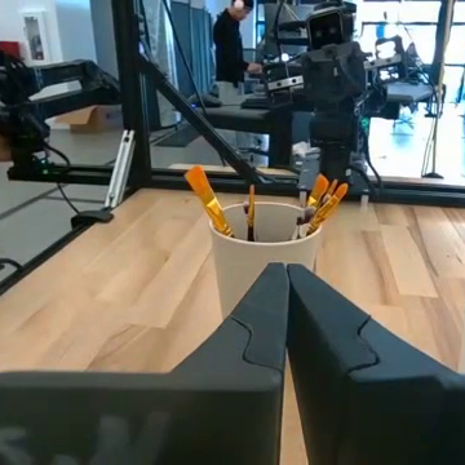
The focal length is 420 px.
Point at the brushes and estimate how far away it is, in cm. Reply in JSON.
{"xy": [204, 203], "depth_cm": 28.3}
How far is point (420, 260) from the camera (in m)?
0.534
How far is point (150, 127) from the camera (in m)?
0.761
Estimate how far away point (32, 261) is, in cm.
51.5
